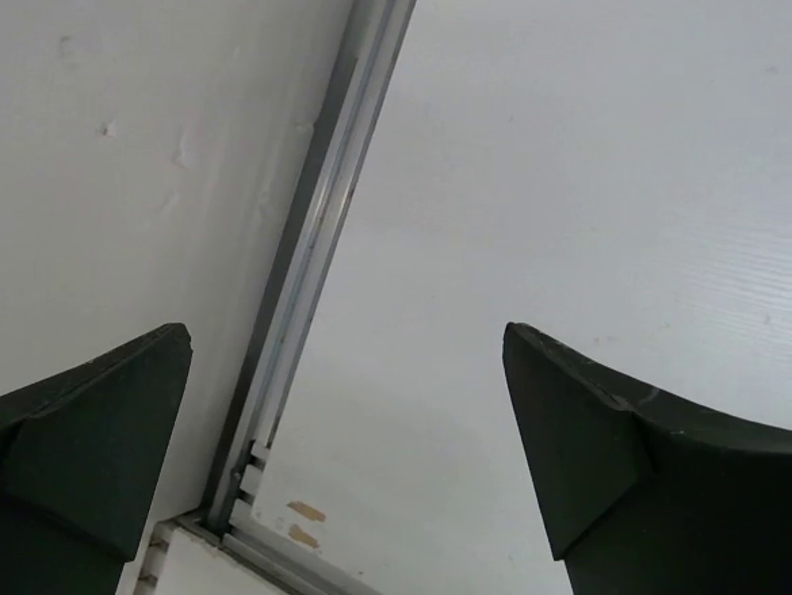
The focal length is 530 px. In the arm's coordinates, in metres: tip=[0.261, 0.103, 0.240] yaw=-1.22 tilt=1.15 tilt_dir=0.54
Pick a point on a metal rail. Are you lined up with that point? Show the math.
Metal rail: at (320, 229)
Going straight down, the gripper lands at: (488, 371)
Error right in the picture ≈ -0.128 m
Error up in the picture ≈ 0.116 m
Picture right, in the arm's axes = (cos(yaw), sin(yaw)) = (cos(-1.22), sin(-1.22)) = (0.344, -0.939)
Picture up, in the arm's axes = (-sin(yaw), cos(yaw)) = (0.939, 0.344)
Move = error right × picture right + error up × picture up = -0.128 × (0.344, -0.939) + 0.116 × (0.939, 0.344) = (0.065, 0.160) m
Target = tip + move = (0.261, 0.103) + (0.065, 0.160) = (0.326, 0.263) m
Length of the move = √(0.065² + 0.160²) = 0.173 m
Lined up (within 0.02 m)? 0.173 ≥ 0.02, so no
